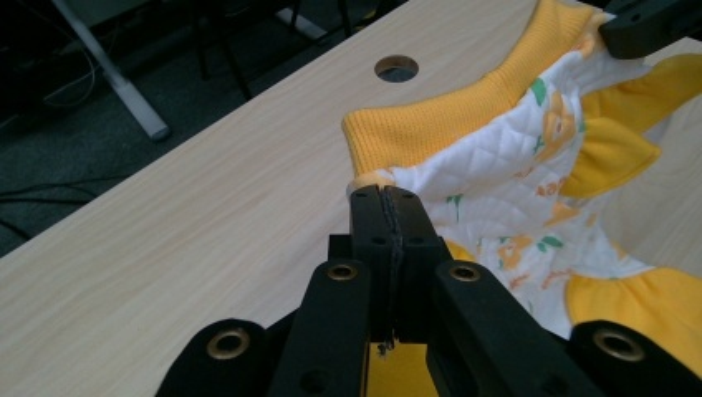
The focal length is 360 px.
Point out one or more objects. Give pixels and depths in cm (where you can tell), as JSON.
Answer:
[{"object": "orange ribbed collar", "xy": [431, 124], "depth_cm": 10.7}, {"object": "garment", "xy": [497, 191]}]

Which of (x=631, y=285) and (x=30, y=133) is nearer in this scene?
(x=631, y=285)

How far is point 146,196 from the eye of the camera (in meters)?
0.332

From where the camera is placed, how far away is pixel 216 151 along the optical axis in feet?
1.168

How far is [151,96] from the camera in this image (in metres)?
1.370

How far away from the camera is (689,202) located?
28.9 cm

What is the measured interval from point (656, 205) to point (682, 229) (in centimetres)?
2.4

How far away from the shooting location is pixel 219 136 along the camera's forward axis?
36.7 centimetres

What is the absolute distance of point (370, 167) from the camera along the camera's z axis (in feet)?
0.349

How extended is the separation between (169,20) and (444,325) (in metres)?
2.006

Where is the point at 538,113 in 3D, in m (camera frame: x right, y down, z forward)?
(0.060, -0.027, 0.115)

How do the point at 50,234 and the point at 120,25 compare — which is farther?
the point at 120,25

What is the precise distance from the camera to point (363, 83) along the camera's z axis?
396 mm

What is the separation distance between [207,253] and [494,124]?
255mm

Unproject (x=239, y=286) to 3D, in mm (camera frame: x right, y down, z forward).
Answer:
(-86, 68, 276)

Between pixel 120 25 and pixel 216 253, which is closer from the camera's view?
pixel 216 253

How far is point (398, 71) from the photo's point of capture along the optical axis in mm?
414

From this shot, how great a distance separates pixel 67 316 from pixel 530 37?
34.9cm
